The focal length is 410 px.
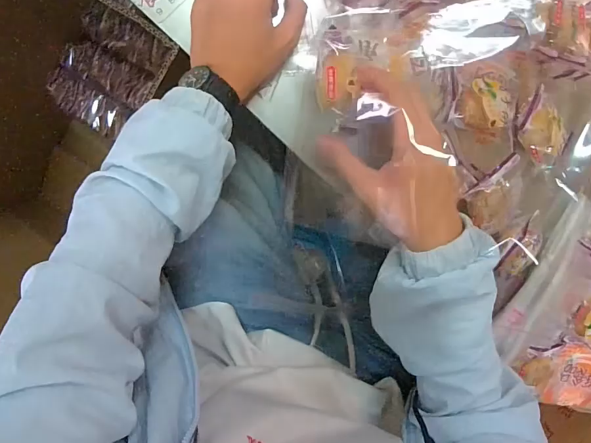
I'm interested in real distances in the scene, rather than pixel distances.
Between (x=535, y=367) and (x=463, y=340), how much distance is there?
19.1 centimetres

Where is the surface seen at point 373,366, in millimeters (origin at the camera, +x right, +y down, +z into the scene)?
(96, 189, 491)

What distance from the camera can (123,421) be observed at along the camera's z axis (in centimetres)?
20.7

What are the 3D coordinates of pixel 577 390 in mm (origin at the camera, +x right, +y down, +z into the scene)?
(413, 279, 467)

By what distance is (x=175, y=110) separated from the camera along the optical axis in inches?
10.99

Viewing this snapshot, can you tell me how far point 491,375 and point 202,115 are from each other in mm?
339

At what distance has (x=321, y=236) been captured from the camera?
510 millimetres

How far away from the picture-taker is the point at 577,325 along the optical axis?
1.370 ft

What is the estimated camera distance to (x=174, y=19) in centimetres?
34.2

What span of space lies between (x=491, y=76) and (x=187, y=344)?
15.62 inches

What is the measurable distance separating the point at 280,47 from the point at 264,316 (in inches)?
11.79

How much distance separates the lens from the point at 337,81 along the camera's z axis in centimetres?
31.0

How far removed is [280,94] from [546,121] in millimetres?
280

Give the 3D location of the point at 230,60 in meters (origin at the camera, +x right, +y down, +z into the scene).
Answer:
(-0.055, -0.130, 0.311)

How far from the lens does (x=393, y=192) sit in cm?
30.5

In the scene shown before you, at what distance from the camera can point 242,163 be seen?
0.50 meters

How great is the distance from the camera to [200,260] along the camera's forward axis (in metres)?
0.48
